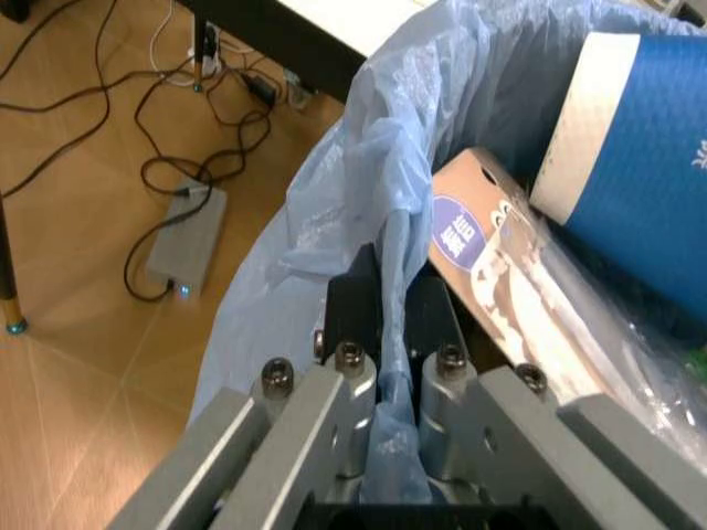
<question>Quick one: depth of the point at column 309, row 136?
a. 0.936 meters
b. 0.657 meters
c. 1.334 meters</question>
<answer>c</answer>
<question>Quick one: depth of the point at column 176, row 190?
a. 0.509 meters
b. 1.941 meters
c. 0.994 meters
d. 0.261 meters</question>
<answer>c</answer>
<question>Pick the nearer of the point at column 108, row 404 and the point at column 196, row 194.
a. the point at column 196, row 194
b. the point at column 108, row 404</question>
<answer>b</answer>
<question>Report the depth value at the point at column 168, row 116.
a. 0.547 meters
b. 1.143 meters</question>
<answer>b</answer>
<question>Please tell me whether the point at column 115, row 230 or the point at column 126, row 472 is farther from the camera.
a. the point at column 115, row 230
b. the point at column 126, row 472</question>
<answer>a</answer>
